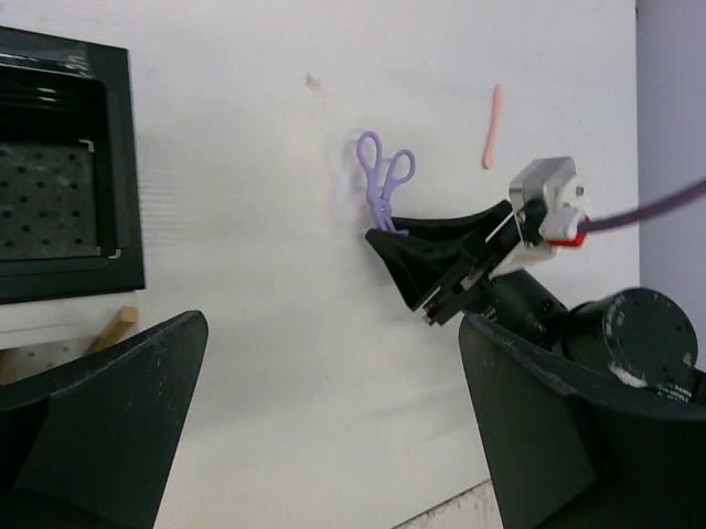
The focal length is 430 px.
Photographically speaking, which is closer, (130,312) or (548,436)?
(548,436)

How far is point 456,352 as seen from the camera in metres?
0.48

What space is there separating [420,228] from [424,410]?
208 millimetres

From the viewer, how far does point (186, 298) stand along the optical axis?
12.69 inches

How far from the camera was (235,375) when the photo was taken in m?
0.34

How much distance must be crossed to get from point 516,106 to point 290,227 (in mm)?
348

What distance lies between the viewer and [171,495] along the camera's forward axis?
0.32 meters

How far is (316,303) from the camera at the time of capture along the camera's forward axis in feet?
1.25

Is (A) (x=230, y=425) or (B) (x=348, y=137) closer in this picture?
(A) (x=230, y=425)

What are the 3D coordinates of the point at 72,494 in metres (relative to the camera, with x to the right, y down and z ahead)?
(-0.051, 0.041, 0.079)

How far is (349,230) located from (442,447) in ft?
0.87

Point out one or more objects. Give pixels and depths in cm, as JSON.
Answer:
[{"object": "tan stick", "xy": [117, 326], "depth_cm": 16.6}, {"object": "pink stick", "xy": [494, 126], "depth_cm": 50.6}]

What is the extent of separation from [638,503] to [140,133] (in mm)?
332

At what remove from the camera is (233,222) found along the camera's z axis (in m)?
0.34

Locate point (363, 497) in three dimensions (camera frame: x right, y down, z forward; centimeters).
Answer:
(1.4, 22.0, 41.5)

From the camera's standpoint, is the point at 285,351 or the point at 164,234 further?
the point at 285,351

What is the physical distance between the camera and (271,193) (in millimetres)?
357

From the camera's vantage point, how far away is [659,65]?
72.2cm
